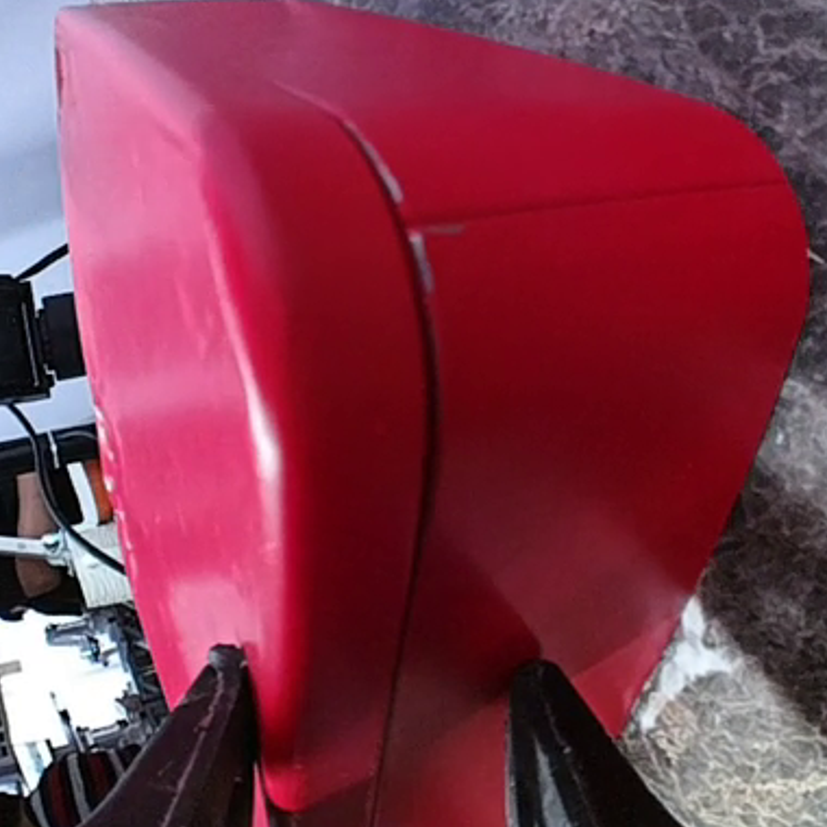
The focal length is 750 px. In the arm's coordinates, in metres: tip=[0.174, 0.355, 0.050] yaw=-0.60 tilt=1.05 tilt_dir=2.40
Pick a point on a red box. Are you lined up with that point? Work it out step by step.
Red box: at (423, 340)
Spot straight below the gripper: (623, 580)
Gap right in the picture ≈ 0.022 m (as if seen from straight overhead; perspective puts the point's pixel left of the landing spot)
Gap up in the picture ≈ 0.061 m
Picture right, in the arm's axes = (cos(yaw), sin(yaw)) = (cos(-0.60), sin(-0.60)) = (0.825, -0.565)
Picture up, in the arm's axes = (-sin(yaw), cos(yaw)) = (0.565, 0.825)
Move = gap right × picture right + gap up × picture up = 0.022 × (0.825, -0.565) + 0.061 × (0.565, 0.825) = (0.053, 0.038) m
Goal = tip + move = (0.174, 0.355) + (0.053, 0.038) = (0.227, 0.393) m
Distance to move = √(0.053² + 0.038²) = 0.065 m
Lined up (within 0.02 m)? 0.065 ≥ 0.02, so no
